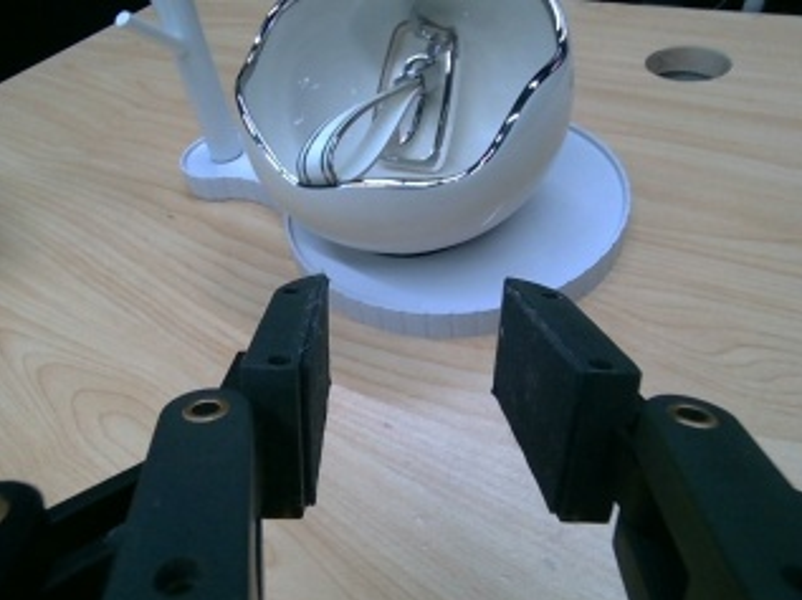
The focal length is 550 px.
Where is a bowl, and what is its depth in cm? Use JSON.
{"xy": [403, 94], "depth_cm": 22.8}
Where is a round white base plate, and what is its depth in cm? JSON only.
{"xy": [431, 294], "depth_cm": 23.0}
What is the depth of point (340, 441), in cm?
20.6
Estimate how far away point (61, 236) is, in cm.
32.7
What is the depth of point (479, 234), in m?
0.226
